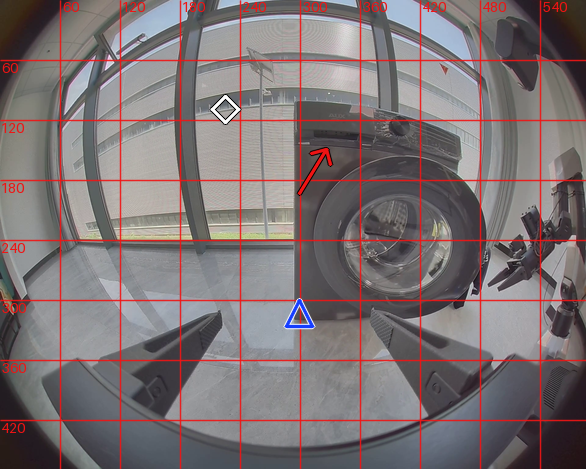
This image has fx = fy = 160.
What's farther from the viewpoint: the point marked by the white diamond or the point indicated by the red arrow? point marked by the white diamond
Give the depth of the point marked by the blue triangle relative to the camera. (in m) 0.657
